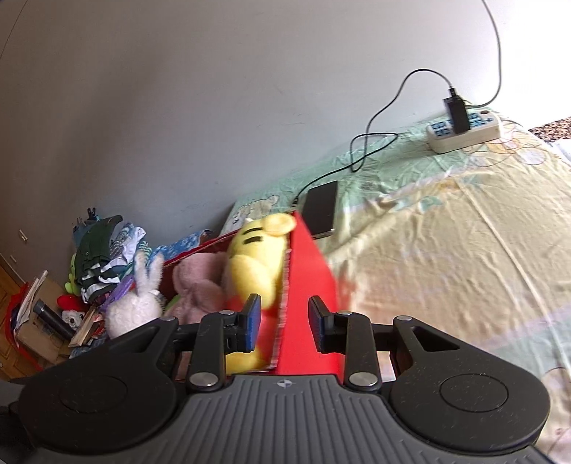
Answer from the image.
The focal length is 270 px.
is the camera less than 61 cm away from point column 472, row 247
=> yes
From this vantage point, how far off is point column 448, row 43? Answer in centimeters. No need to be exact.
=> about 45 cm
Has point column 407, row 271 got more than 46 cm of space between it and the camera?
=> no
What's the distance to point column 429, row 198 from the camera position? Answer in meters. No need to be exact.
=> about 0.39 m
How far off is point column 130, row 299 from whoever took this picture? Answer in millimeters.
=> about 258 mm
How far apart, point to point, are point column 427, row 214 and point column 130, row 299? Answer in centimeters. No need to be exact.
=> about 41 cm
